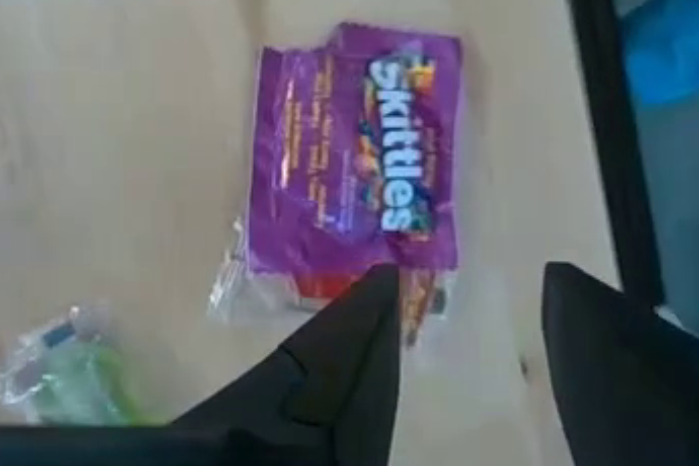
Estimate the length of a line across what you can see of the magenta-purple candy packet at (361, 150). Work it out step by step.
True size ≈ 6.8 cm
Edge pixels: (253, 148), (452, 152)
Apparent size = √((452 - 253)² + (152 - 148)²) = 199 px
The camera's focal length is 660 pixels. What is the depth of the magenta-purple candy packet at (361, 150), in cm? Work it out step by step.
Distance = focal length × true size / apparent size = 660 × 6.8 / 199 = 22.6 cm
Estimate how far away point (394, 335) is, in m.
0.090
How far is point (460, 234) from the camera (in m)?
0.243
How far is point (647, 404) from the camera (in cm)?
6.9
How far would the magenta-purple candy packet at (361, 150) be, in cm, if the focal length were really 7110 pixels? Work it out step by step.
Distance = focal length × true size / apparent size = 7110 × 6.8 / 199 = 243.0 cm
